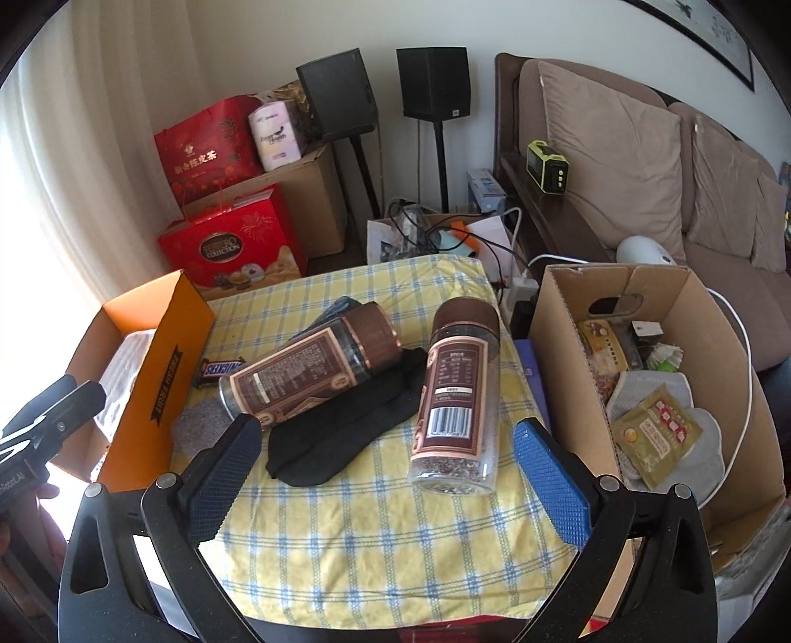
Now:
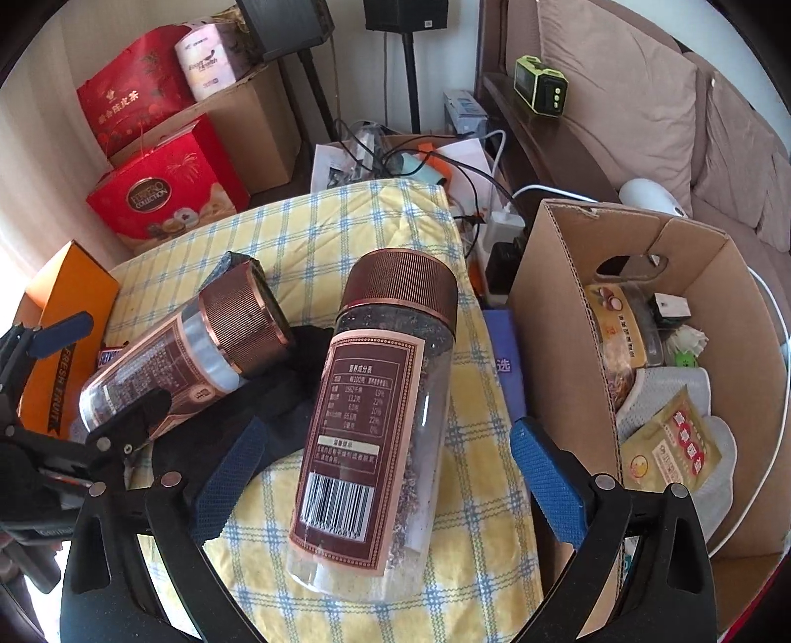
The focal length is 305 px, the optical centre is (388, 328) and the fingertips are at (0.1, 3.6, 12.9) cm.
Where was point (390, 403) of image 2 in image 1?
[474, 370]
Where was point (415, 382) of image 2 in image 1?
[485, 362]
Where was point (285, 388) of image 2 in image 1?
[395, 382]
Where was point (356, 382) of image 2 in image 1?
[455, 360]
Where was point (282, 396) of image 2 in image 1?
[391, 388]
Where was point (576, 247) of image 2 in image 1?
[570, 296]
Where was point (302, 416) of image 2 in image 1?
[405, 399]
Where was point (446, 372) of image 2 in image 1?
[497, 367]
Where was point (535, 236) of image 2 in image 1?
[543, 292]
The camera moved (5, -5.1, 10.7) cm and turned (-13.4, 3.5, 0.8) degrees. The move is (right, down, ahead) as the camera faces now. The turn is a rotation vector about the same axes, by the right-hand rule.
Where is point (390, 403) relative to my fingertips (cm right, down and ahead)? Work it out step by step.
Same point in image 1: (474, 370)
Lens distortion: small
With the camera's turn undone = (474, 370) rotated by (13.4, -3.5, -0.8) degrees = (454, 297)
Disparity in y = 297 − 403 = -106 px
Pixels from centre = 297 − 328 = -31 px
Depth = (focal length × move down − pixels from centre × move ahead) ÷ disparity = (305 × (-5.1) − (-31) × 10.7) ÷ (-106) = (-1555.5 − (-331.7)) ÷ (-106) = -1223.8 ÷ (-106) = 11.5 cm
Right of the camera = (x − centre x) × depth ÷ focal length = (390 − 388) × 11.5 ÷ 305 = 0.1 cm
Down from the camera = (y − centre y) × depth ÷ focal length = (403 − 328) × 11.5 ÷ 305 = 2.8 cm
From the fingertips = (right, down, depth) − fingertips = (0.1, 2.8, 11.5) − (0.1, 3.6, 12.9) = (0.0, -0.8, -1.4) cm
Between the fingers? maybe
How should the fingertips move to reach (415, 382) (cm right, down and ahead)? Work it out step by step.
Same point in image 1: (485, 362)
Lens distortion: small
With the camera's turn undone = (485, 362) rotated by (13.4, -3.5, -0.8) degrees = (465, 289)
Disparity in y = 289 − 382 = -93 px
Pixels from centre = 289 − 328 = -39 px
Depth = (focal length × move down − pixels from centre × move ahead) ÷ disparity = (305 × (-5.1) − (-39) × 10.7) ÷ (-93) = (-1555.5 − (-417.3)) ÷ (-93) = -1138.2 ÷ (-93) = 12.2 cm
Right of the camera = (x − centre x) × depth ÷ focal length = (415 − 388) × 12.2 ÷ 305 = 1.1 cm
Down from the camera = (y − centre y) × depth ÷ focal length = (382 − 328) × 12.2 ÷ 305 = 2.2 cm
From the fingertips = (right, down, depth) − fingertips = (1.1, 2.2, 12.2) − (0.1, 3.6, 12.9) = (1.0, -1.4, -0.7) cm
Between the fingers? maybe
